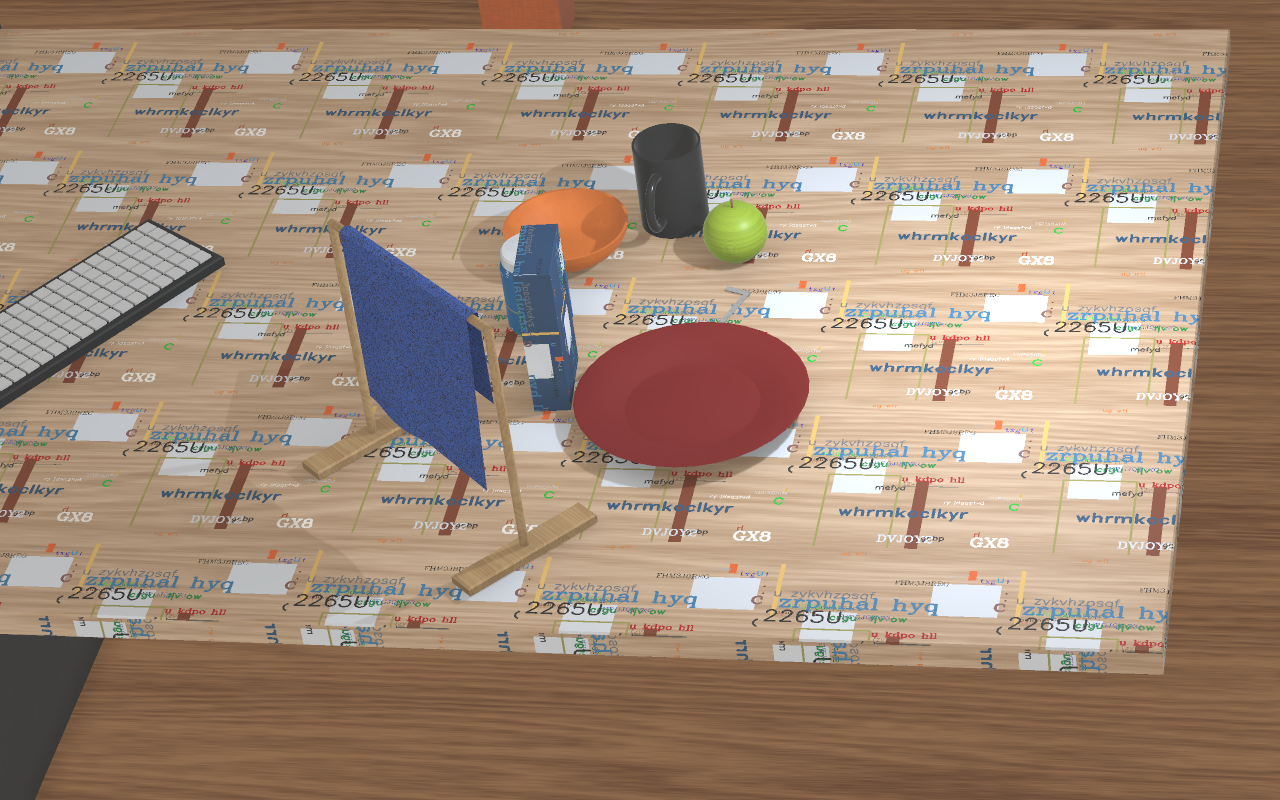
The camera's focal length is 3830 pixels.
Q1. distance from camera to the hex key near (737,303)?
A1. Approx. 4.10 meters.

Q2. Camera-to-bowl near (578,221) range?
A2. Approx. 4.24 meters.

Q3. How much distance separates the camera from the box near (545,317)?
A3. Approx. 3.92 meters.

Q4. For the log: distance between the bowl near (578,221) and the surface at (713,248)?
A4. Approx. 0.18 meters.

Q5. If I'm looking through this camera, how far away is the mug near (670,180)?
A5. Approx. 4.17 meters.

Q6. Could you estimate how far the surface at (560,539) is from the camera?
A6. Approx. 3.81 meters.

